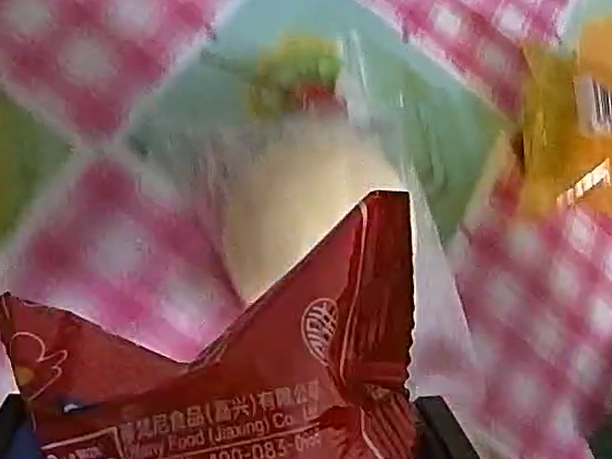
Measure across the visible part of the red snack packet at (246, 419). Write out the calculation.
Physical size ≈ 5.8 cm
Endpoints: (44, 453), (409, 392)
Size in the image = √((409 - 44)² + (453 - 392)²) = 370 px
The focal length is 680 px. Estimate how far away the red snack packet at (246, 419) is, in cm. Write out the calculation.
Distance from the camera = focal length × physical size / size in the image = 680 × 5.8 / 370 = 10.7 cm
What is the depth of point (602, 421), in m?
0.240
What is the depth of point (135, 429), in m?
0.099
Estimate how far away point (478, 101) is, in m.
0.264
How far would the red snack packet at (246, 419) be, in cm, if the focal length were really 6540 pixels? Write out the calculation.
Distance from the camera = focal length × physical size / size in the image = 6540 × 5.8 / 370 = 102.5 cm
